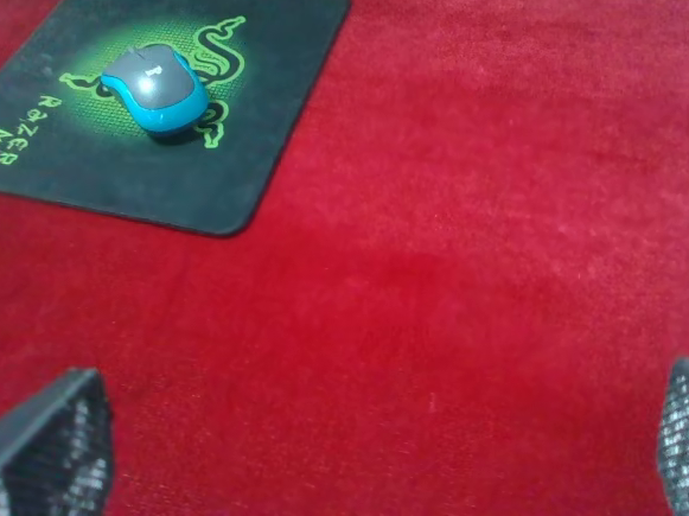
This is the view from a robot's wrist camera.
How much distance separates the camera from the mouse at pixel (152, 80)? About 0.502 meters.
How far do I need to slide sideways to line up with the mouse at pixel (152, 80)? 0.146 meters to the left.
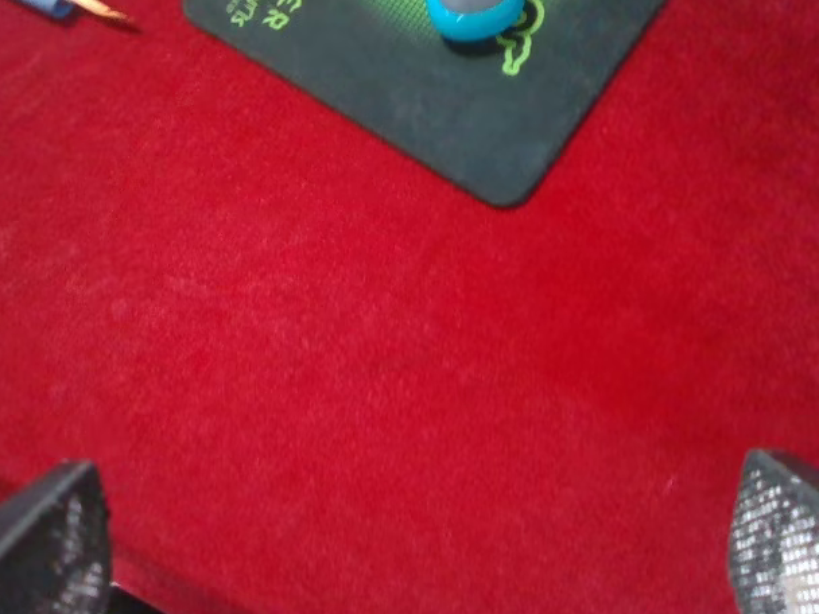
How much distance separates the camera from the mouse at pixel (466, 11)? About 0.455 meters.
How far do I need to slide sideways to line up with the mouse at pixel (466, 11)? 0.042 meters to the right.
